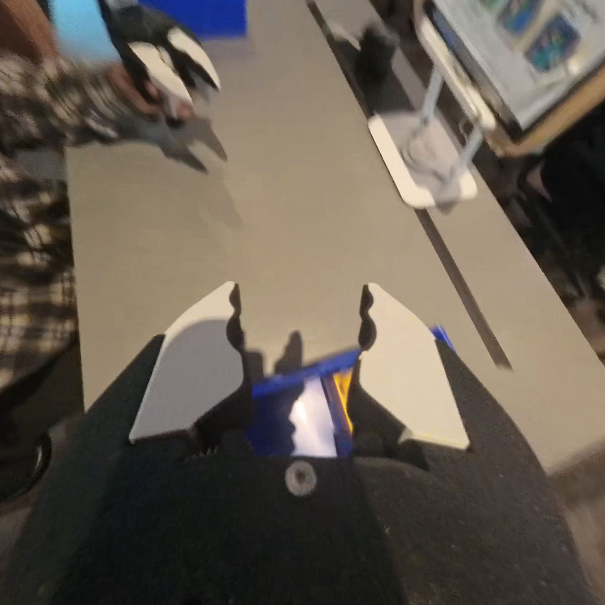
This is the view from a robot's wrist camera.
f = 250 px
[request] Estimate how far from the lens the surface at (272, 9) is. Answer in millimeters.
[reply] approximately 629 millimeters
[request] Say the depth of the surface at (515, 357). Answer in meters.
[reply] approximately 0.406 meters
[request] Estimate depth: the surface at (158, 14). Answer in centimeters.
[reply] approximately 33.0 centimeters
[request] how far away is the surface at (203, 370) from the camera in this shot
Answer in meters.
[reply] approximately 0.076 meters
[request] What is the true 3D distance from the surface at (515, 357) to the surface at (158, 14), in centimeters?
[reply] approximately 70.6 centimeters
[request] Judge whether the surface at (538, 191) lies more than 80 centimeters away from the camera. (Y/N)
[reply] Y
